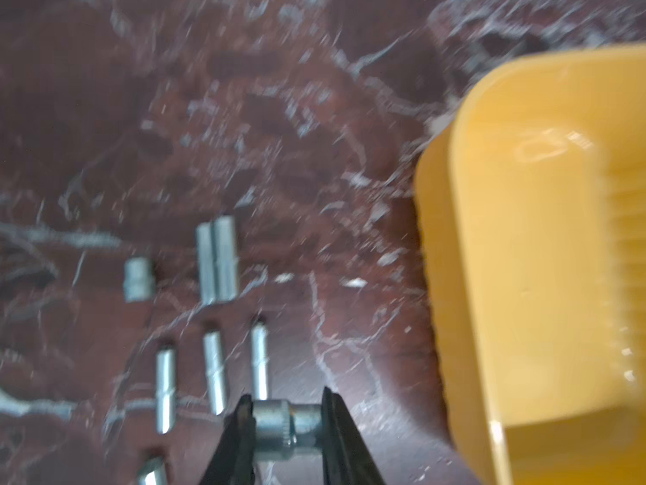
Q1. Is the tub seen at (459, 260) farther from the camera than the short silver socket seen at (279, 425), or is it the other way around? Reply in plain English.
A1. Ranking the tub seen at (459, 260) and the short silver socket seen at (279, 425) by depth, the farther comes out as the tub.

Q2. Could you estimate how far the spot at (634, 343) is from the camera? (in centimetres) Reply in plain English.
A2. The z-distance from the camera to the spot at (634, 343) is 23.0 centimetres.

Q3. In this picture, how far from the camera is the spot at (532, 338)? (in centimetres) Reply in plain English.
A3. Measured from the camera, the spot at (532, 338) is 22.4 centimetres away.

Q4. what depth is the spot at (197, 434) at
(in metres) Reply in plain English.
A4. In camera coordinates, the spot at (197, 434) has a depth of 0.184 metres.

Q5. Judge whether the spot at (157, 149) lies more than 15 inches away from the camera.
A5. no

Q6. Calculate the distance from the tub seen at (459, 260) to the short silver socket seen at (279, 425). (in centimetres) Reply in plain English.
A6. The distance from the tub seen at (459, 260) to the short silver socket seen at (279, 425) is 11.2 centimetres.

